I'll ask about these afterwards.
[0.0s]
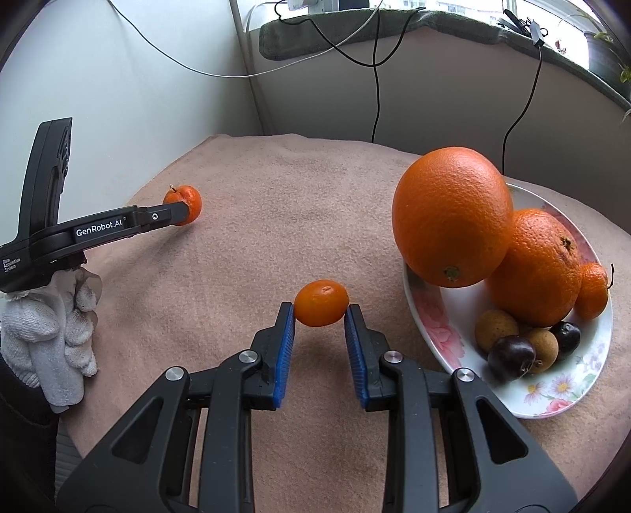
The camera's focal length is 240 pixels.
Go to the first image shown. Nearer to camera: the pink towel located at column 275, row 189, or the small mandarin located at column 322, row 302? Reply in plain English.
The small mandarin is nearer.
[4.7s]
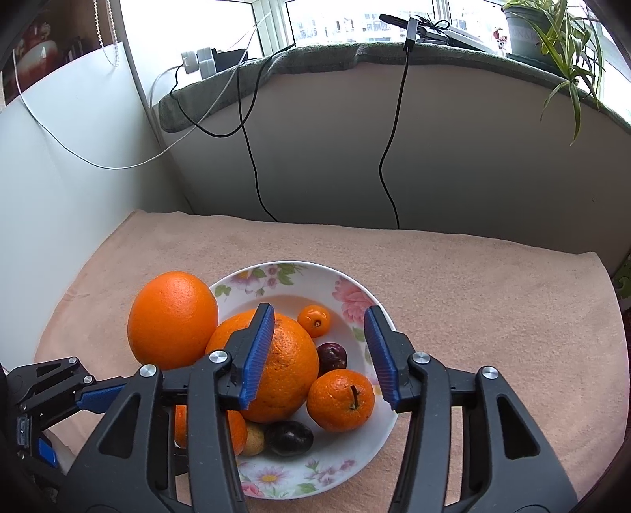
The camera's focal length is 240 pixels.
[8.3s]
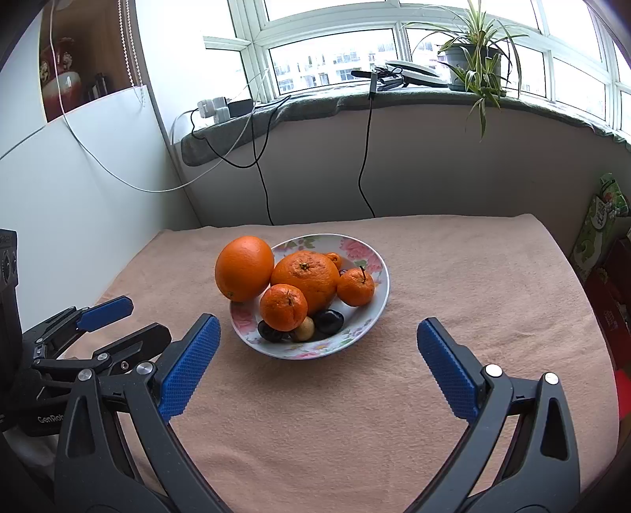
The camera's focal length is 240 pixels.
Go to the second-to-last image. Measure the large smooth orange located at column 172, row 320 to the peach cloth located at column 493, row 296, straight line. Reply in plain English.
Roughly 9.8 inches in a straight line.
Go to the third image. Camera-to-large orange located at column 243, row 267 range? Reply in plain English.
That's 9.3 inches.
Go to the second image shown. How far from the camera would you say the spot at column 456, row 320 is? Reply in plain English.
That's 6.6 inches.
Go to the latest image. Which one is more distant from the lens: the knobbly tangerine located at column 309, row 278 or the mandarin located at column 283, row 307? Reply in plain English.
The knobbly tangerine, by depth.
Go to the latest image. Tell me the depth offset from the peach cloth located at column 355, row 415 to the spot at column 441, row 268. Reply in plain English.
The gap is 4.3 inches.
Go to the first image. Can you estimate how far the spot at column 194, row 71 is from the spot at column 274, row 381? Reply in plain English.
That's roughly 18.1 inches.
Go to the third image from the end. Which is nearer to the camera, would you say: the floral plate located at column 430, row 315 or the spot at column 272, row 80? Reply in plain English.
I'd say the floral plate located at column 430, row 315.
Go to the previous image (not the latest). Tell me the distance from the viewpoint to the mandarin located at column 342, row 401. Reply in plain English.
Roughly 4.1 inches from the viewpoint.
